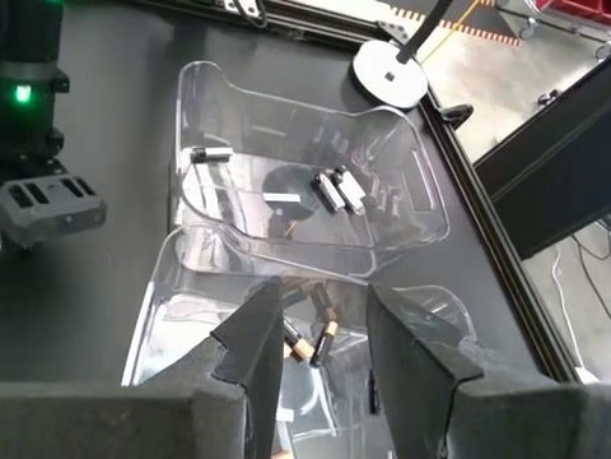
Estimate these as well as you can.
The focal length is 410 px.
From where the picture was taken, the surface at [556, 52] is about 3423 millimetres away.
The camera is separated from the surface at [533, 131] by 1463 millimetres.
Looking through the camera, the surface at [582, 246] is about 2047 millimetres away.
